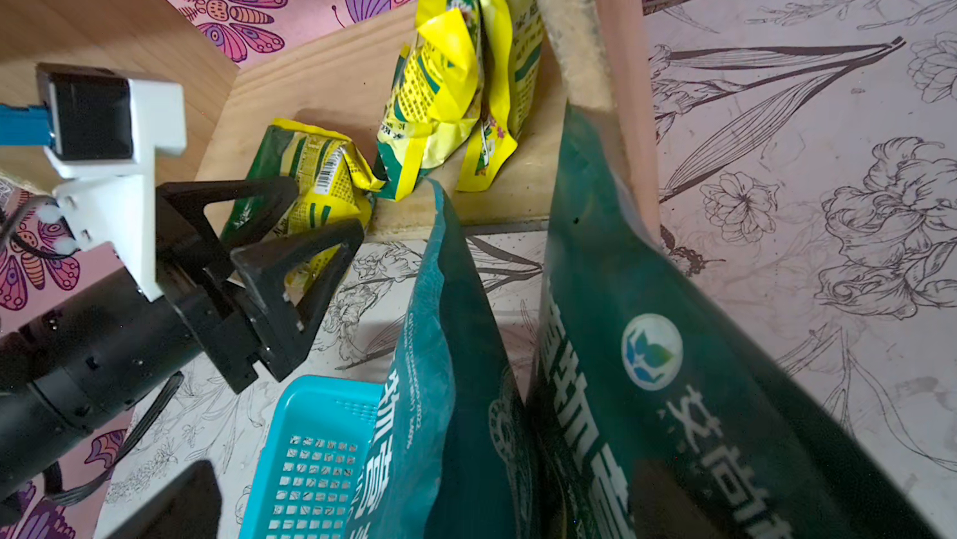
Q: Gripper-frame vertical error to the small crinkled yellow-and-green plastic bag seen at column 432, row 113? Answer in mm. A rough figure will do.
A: up 48
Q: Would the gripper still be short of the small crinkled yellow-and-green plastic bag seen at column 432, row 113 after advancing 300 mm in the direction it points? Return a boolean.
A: false
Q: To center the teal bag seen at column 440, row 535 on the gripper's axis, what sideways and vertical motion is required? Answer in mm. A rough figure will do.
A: right 3, then down 34
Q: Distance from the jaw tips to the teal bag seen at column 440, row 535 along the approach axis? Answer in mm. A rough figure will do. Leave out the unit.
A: 11
